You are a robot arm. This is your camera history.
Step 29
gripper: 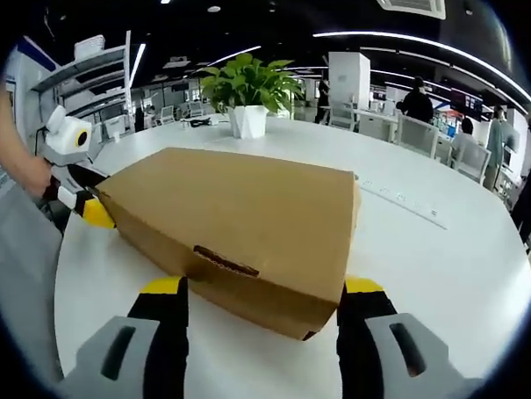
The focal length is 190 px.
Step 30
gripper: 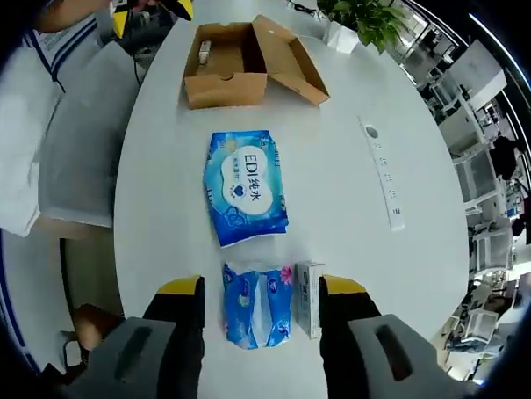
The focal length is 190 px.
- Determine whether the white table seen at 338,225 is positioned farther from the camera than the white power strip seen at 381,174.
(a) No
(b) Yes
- a
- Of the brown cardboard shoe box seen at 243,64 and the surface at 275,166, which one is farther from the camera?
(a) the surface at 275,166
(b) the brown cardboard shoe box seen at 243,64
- b
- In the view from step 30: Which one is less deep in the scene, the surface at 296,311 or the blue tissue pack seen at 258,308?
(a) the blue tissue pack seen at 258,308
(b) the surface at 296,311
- a
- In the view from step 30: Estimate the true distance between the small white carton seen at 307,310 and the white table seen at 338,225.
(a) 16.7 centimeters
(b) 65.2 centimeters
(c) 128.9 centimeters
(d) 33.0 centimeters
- a
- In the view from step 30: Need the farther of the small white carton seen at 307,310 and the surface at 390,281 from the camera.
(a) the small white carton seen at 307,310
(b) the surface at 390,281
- b
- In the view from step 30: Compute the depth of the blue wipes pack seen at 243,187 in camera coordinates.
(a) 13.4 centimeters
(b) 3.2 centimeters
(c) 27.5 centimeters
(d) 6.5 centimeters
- c
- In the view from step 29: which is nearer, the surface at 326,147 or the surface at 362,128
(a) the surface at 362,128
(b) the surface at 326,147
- b
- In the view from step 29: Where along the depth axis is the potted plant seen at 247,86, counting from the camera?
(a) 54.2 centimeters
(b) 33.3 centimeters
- a
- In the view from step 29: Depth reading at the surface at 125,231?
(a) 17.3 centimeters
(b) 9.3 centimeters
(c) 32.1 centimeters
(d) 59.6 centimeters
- a
